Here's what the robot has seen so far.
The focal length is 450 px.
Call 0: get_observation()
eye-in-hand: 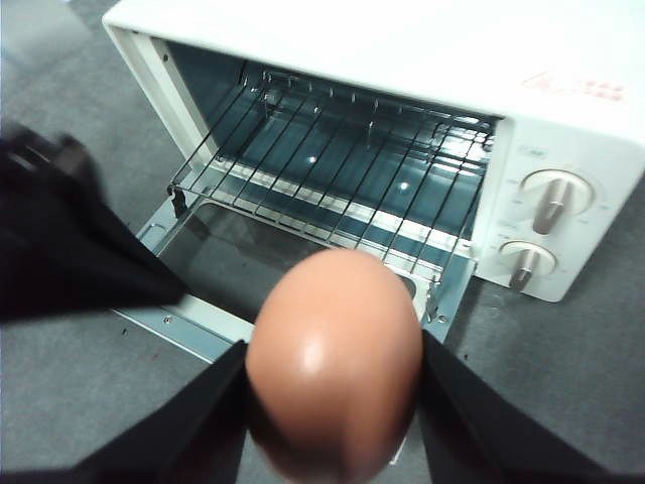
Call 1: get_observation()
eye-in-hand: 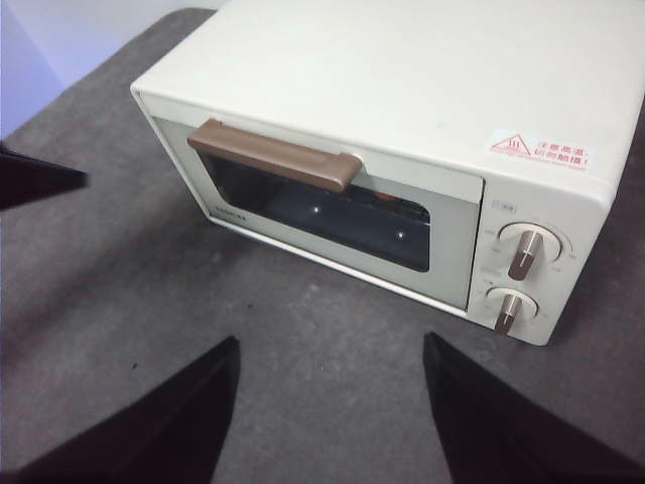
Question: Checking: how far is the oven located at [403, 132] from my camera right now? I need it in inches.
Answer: 11.2 inches

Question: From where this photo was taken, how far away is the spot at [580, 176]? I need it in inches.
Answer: 9.5 inches

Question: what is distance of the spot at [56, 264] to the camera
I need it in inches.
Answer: 21.2 inches

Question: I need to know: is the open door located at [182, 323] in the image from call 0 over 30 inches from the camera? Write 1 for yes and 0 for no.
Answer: 0

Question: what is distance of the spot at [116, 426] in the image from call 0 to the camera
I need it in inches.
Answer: 14.7 inches

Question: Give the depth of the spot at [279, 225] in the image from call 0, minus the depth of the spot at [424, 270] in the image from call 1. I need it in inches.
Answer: 2.6 inches

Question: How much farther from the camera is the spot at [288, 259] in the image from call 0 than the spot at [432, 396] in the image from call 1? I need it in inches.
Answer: 12.6 inches

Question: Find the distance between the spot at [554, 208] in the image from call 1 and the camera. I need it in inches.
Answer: 9.9 inches

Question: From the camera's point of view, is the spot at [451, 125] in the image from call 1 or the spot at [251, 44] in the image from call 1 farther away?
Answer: the spot at [251, 44] in the image from call 1

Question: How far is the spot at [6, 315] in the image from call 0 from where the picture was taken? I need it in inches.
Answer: 7.4 inches

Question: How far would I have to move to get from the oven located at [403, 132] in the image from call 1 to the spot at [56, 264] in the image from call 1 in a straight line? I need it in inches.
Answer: 18.0 inches

